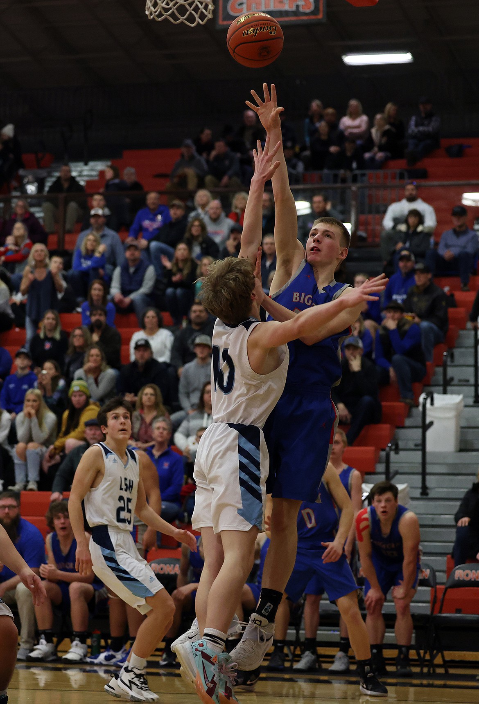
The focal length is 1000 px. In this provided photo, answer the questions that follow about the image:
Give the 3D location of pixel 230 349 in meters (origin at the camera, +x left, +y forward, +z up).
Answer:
(0.04, 4.93, 0.01)

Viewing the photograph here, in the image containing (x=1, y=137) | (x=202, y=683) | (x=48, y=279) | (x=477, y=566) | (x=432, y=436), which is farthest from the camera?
(x=1, y=137)

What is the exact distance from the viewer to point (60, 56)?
21328mm

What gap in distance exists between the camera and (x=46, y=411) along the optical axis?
38.1 feet

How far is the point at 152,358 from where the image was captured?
12070 millimetres

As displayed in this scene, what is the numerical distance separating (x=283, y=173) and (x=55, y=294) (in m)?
9.01

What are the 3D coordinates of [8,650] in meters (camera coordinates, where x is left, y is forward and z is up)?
(1.11, 4.80, -1.44)

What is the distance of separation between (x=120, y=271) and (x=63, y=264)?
54.6 inches

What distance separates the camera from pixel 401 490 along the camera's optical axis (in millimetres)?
10297

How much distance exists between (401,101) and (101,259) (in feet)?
34.0

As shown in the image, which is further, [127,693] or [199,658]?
[127,693]

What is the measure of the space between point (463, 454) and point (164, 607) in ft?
17.9

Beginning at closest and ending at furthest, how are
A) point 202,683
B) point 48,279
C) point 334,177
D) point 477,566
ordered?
point 202,683 → point 477,566 → point 48,279 → point 334,177

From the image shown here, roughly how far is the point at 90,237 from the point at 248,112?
6319 millimetres

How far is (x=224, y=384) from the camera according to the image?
4.98 meters

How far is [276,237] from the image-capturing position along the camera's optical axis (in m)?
5.51

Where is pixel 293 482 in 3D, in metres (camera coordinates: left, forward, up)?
(-0.28, 5.15, -0.67)

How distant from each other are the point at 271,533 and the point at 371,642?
345 cm

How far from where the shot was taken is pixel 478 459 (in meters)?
11.3

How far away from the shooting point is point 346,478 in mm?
8828

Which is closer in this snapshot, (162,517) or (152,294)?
(162,517)

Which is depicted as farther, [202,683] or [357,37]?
[357,37]

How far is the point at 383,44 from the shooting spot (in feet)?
65.7
